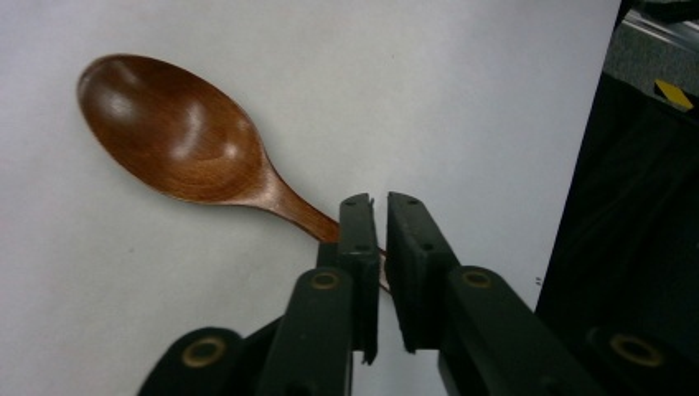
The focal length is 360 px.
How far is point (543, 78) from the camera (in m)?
0.156
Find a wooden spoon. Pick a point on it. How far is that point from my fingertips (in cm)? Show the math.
Where the fingertips would meet: pixel (379, 222), depth: about 11.4 cm
Wooden spoon: pixel (173, 129), depth: about 11.8 cm
Ahead = object depth - fingertip depth = 11.8 - 11.4 = 0.4 cm
Right of the fingertips: about -6.8 cm
Down from the fingertips: about -3.0 cm
Total distance = sqrt(ahead^2 + right^2 + down^2) = sqrt(0.4^2 + (-6.8)^2 + (-3.0)^2) = 7.4 cm
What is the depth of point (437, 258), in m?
0.072
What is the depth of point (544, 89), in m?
0.155
